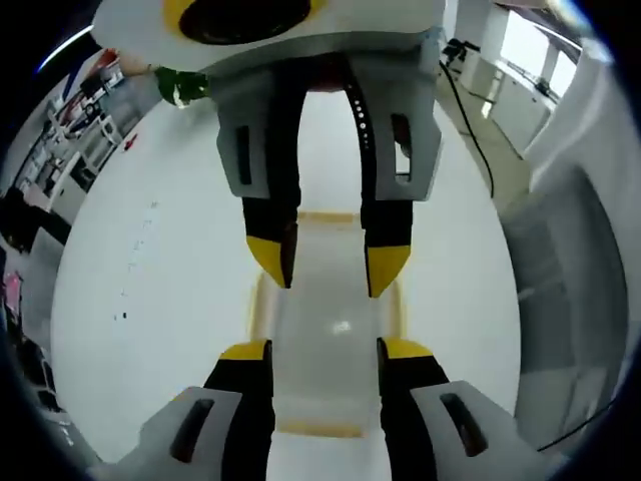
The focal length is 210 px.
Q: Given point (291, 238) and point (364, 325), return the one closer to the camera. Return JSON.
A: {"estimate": "point (291, 238)"}
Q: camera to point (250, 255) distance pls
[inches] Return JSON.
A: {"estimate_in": 9.8}
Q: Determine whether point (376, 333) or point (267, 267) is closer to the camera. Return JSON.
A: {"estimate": "point (267, 267)"}
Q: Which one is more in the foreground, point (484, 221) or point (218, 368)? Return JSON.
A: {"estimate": "point (218, 368)"}
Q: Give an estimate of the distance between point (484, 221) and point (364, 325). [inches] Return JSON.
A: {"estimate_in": 9.3}
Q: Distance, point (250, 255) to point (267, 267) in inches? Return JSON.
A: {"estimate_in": 5.1}
